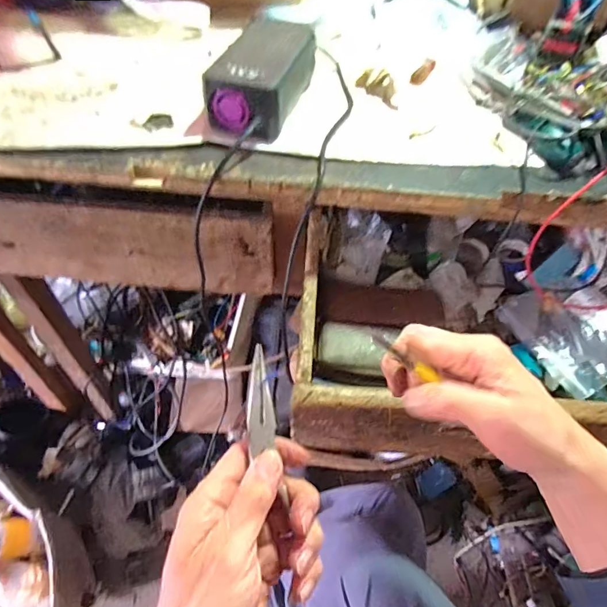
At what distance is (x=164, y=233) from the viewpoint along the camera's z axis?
1.709 feet

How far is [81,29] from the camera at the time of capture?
0.601 m

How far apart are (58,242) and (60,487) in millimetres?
642

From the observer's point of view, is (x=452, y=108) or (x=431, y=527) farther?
(x=431, y=527)

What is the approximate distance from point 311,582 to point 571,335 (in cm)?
40.9

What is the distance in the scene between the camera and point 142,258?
0.558m

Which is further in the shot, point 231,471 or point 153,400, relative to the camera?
point 153,400

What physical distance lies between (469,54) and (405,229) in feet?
0.796

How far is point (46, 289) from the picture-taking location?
74.4 cm

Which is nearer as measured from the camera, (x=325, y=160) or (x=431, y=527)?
(x=325, y=160)

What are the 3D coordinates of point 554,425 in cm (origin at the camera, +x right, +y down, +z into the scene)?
(15.5, 7.5, 26.8)

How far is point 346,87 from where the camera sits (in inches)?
21.19

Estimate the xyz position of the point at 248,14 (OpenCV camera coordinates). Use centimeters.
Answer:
(-8.3, -43.0, 65.5)

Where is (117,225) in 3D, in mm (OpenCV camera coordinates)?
(-218, -91, 514)

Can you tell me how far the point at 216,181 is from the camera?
1.404ft

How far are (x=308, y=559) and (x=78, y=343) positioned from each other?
74.6 centimetres

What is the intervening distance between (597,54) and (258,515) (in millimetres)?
714

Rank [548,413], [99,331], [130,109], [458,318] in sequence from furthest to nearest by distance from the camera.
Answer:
[99,331] → [458,318] → [130,109] → [548,413]

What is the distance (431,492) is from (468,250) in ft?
2.242

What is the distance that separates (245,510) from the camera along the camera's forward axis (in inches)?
9.85

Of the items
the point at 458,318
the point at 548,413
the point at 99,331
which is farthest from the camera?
the point at 99,331

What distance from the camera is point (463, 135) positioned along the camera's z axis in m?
0.500

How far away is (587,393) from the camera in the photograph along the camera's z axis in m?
0.455
